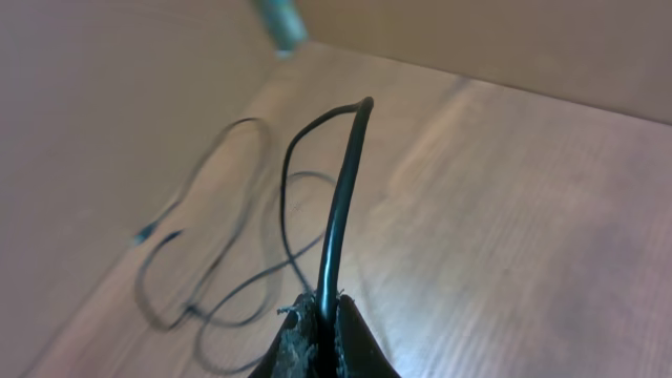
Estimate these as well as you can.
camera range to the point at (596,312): 14.8 inches
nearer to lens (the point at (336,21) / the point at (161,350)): The point at (161,350)
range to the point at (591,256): 15.8 inches
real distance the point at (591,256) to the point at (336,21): 22.4 inches
